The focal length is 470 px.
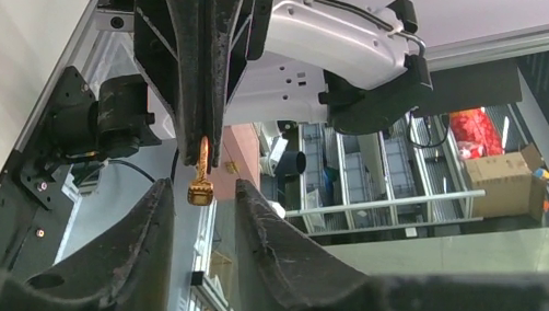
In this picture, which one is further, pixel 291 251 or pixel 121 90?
pixel 121 90

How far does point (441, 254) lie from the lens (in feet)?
14.247

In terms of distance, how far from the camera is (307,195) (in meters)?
4.735

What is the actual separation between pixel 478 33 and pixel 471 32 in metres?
0.011

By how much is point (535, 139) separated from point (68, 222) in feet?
15.669

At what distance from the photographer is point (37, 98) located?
1.806 feet

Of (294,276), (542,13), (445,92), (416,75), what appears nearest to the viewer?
(294,276)

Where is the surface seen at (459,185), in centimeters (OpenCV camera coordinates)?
(159.2, 25.5, 438.3)

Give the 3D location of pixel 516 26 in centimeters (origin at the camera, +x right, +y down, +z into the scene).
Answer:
(39.9, -21.6, 83.2)

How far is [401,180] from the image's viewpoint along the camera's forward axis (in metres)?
4.623

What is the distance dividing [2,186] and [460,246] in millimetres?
4367

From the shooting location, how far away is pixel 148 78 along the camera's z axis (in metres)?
0.195

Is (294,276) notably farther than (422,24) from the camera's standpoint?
No

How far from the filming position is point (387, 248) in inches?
176.04

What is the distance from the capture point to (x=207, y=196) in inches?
5.63

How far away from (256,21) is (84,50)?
1.759 feet

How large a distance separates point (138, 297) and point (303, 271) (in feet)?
0.089

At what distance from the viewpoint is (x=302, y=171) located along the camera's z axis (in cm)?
479.1

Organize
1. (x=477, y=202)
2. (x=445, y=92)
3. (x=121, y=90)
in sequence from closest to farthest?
(x=121, y=90) → (x=445, y=92) → (x=477, y=202)

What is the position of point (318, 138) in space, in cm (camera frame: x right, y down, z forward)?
(44.2, -18.3, 505.0)

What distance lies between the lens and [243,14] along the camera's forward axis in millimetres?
200

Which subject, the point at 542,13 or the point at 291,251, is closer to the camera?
the point at 291,251

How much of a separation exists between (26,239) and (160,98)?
39.9cm
